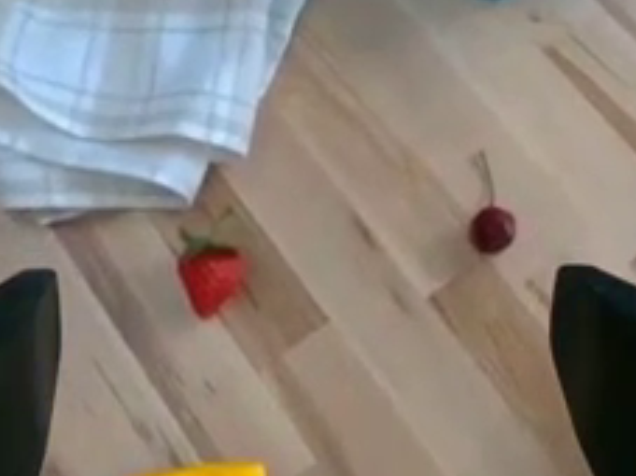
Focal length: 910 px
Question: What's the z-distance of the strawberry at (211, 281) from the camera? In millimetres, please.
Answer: 428 mm

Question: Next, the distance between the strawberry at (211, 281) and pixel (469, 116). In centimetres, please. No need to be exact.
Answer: 16 cm

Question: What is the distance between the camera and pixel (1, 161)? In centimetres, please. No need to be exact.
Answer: 44 cm

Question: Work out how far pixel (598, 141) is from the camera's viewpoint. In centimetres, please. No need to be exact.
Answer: 48 cm

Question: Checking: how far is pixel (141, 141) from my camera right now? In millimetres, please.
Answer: 441 mm

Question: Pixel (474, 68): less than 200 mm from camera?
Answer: No

